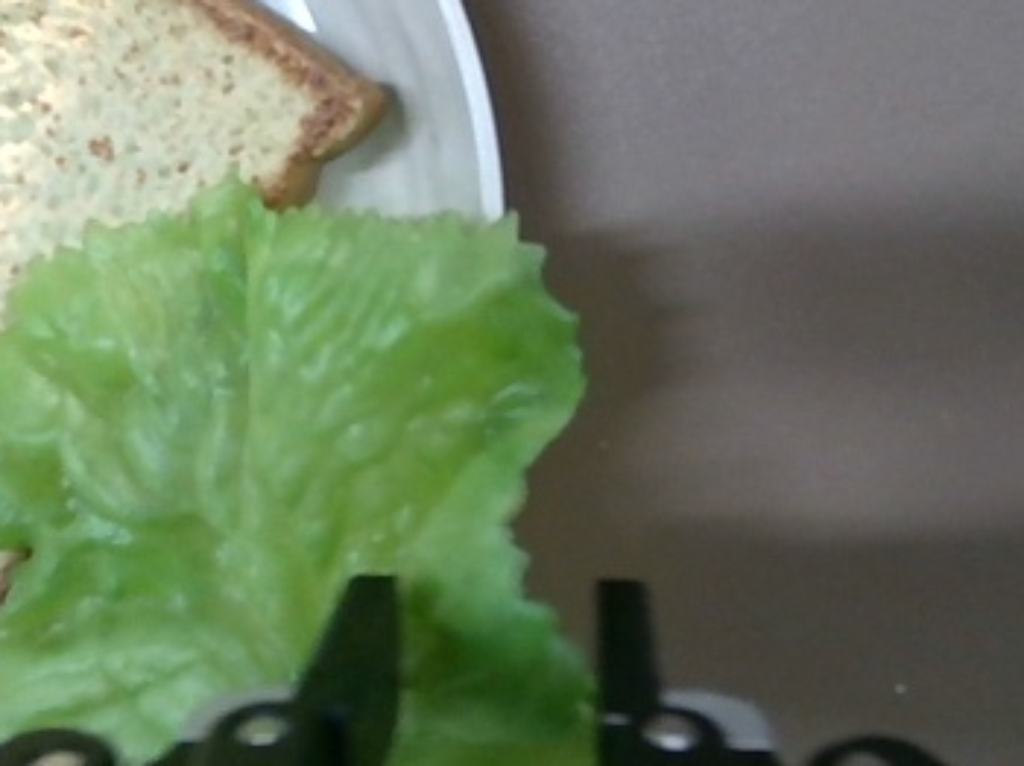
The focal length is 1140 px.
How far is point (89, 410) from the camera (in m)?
0.157
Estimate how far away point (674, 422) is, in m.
0.203
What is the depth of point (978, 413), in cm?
19.5
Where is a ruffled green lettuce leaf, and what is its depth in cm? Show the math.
Pixel: (238, 404)
Edges: (16, 567), (522, 553)
Size in pixels = sqrt((522 - 16)^2 + (567 - 553)^2) = 506 px
True size: about 7.2 cm
Depth = focal length * true size / size in pixels = 1140 * 7.2 / 506 = 16.2 cm
